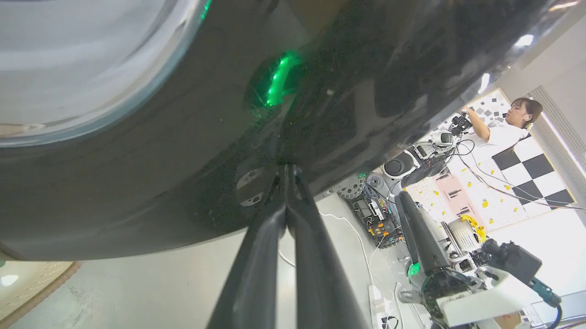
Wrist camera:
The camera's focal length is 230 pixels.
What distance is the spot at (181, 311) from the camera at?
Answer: Roughly 48 centimeters.
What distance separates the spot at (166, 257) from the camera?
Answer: Roughly 51 centimeters.
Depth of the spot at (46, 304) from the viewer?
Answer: Roughly 32 centimeters.
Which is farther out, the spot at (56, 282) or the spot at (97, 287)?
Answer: The spot at (97, 287).
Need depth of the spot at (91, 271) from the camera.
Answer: Roughly 39 centimeters.
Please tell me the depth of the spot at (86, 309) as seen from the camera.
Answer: Roughly 36 centimeters.
